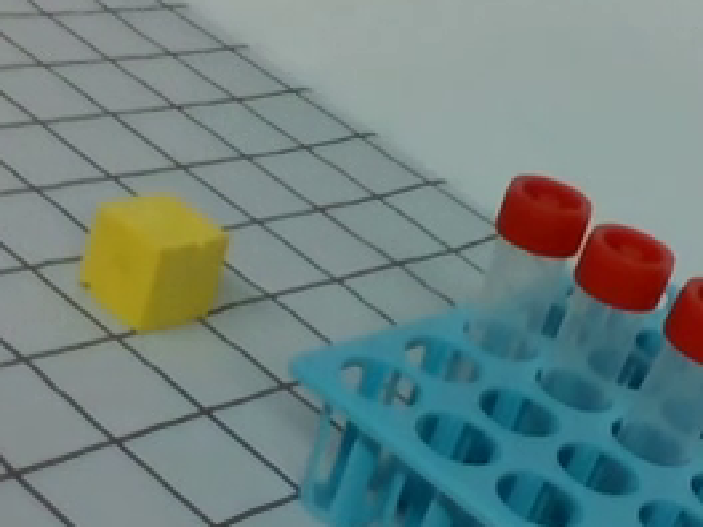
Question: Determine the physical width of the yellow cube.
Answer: approximately 0.046 meters

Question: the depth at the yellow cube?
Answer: approximately 0.544 meters

